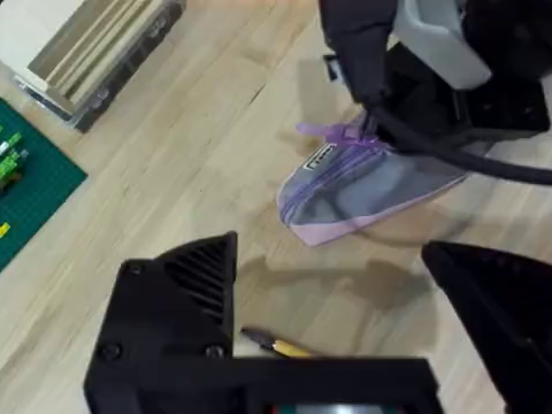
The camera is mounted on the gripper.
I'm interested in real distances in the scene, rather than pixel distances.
The Euclidean distance from the spot at pixel column 390, row 305 to the spot at pixel column 323, row 343 measures 72 millimetres.
distance from the spot at pixel column 308, row 59 to the spot at pixel column 314, row 283 is roughly 245 millimetres
The distance between the camera and the spot at pixel column 117, row 199 comes out to 442 millimetres.
Straight-line distance, the spot at pixel column 294, row 90 to the spot at pixel column 167, row 150: 154 millimetres.
Along the camera's viewing axis, the spot at pixel column 167, row 150 is 453 millimetres out.
The distance between the camera and the spot at pixel column 323, row 343 comes out to 399 millimetres.
Measured from the camera, the spot at pixel column 390, row 305 is 405 millimetres away.
